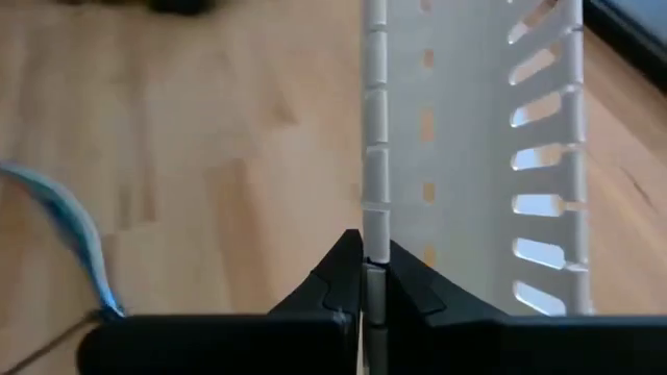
Given the point at (265, 153) and the point at (585, 34), return the one closer to the camera.
(1) the point at (585, 34) (2) the point at (265, 153)

(2)

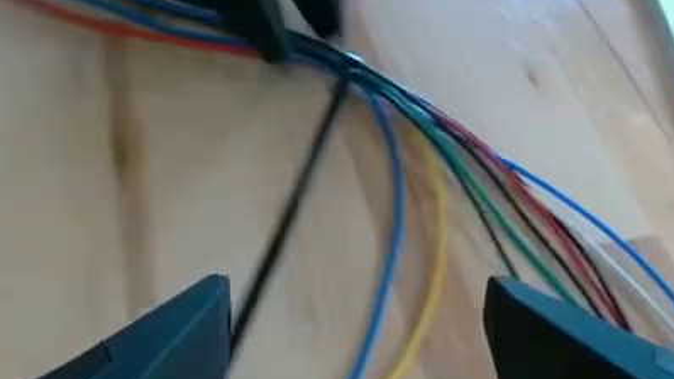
Given the point at (370, 31) and the point at (65, 119), return the one closer to the camera.
(1) the point at (370, 31) (2) the point at (65, 119)

(2)

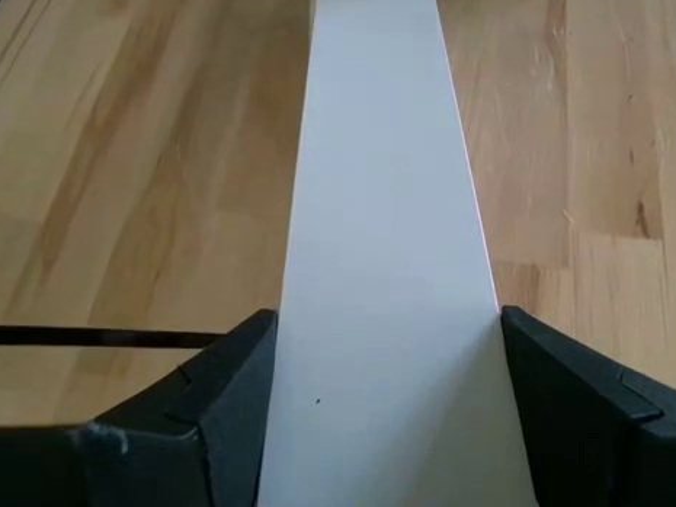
Given the point at (659, 89) and the point at (563, 294), return the one closer to the camera.
(1) the point at (659, 89) (2) the point at (563, 294)

(2)

